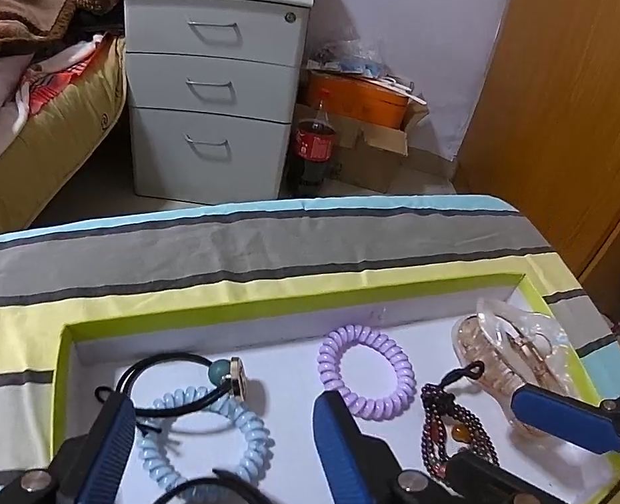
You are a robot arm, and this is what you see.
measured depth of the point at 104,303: 200 mm.
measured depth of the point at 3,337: 167 mm.
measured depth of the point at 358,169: 1203 mm.
